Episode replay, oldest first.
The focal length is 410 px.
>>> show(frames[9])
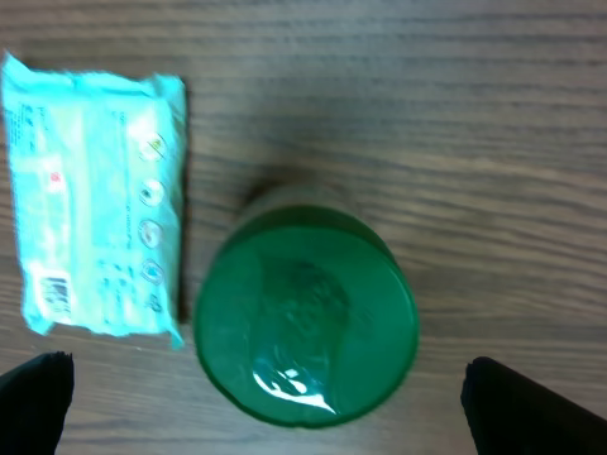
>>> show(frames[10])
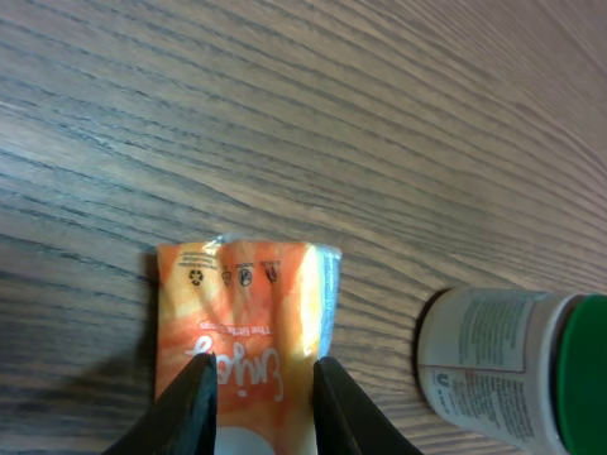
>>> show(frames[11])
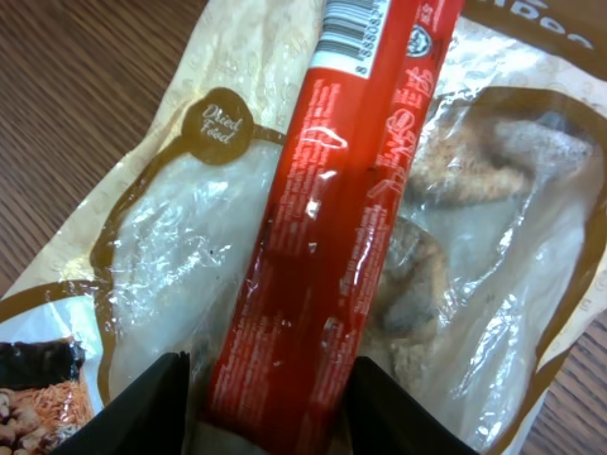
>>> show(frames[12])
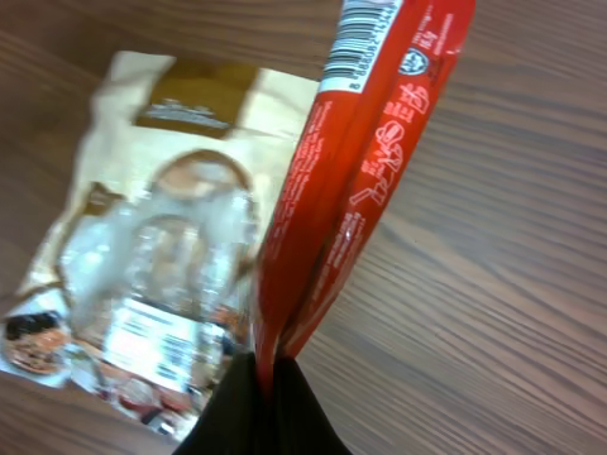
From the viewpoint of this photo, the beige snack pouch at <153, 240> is 23.2 cm away.
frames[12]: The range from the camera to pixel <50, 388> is 25.4 cm.
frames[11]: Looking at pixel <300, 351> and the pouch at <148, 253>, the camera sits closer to pixel <300, 351>.
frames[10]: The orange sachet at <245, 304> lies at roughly 10.0 cm from the camera.
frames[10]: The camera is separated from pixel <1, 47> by 10.8 cm.
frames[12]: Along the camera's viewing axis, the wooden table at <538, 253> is 23.9 cm out.
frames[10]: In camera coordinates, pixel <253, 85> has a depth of 15.7 cm.
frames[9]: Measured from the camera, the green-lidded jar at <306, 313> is 10.5 cm away.
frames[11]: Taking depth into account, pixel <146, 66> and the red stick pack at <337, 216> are 10.5 cm apart.
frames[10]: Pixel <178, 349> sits 10.4 cm from the camera.
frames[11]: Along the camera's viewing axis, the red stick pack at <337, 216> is 9.1 cm out.
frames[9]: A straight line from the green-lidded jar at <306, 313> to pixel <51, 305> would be 14.5 cm long.
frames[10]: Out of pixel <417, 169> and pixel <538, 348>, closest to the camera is pixel <538, 348>.
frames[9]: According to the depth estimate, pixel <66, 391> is 9.0 cm from the camera.
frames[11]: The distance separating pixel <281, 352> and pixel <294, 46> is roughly 8.2 cm.
